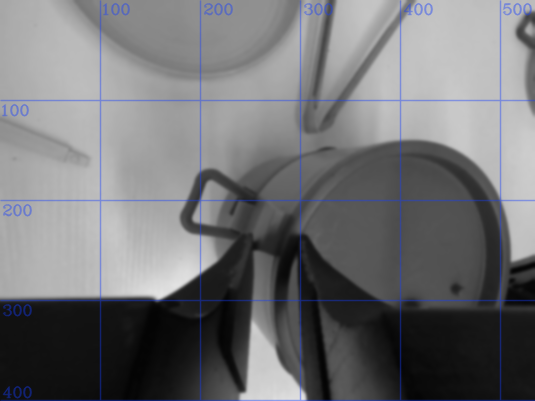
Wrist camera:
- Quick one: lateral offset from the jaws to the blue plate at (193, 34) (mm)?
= left: 68
